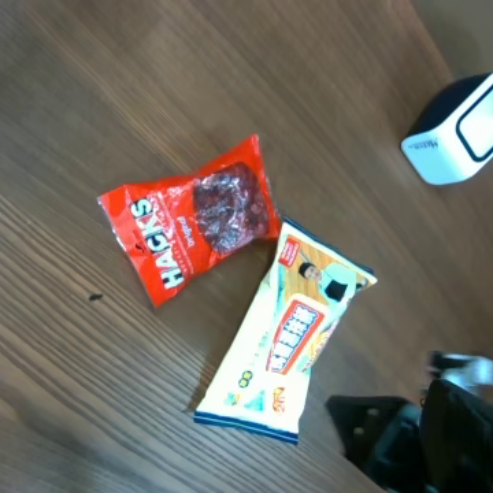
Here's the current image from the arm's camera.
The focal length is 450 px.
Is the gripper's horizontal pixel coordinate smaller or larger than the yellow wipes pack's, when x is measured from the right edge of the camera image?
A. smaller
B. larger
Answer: B.
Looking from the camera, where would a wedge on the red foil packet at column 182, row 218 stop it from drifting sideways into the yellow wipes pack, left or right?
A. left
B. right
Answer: B.
